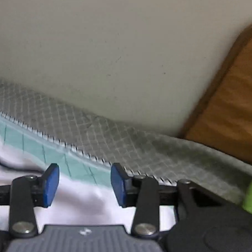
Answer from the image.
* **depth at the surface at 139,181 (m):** 0.10
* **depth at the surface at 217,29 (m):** 0.23
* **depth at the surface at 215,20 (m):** 0.22
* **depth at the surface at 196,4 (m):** 0.22
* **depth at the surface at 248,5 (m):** 0.20
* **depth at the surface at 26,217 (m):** 0.06
